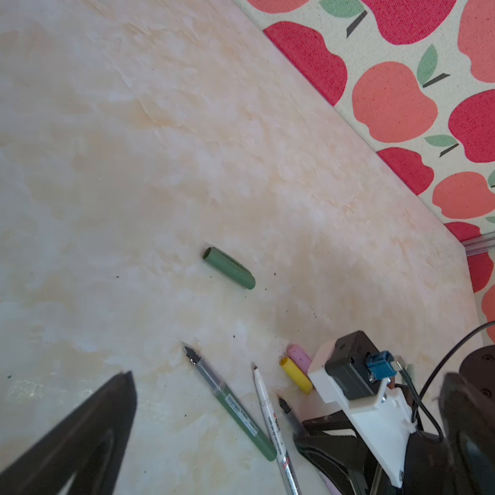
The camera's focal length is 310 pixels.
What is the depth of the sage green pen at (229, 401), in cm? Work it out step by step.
Actual span ≈ 12.4 cm
Edges: (184, 344), (274, 459)
Apparent span = √((274 − 184)² + (459 − 344)²) = 146 px
Distance from the camera = focal length × actual span / apparent span = 310 × 12.4 / 146 = 26.3 cm
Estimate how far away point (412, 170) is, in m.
0.737
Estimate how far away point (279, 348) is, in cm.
32.0
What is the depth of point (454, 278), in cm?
74.2
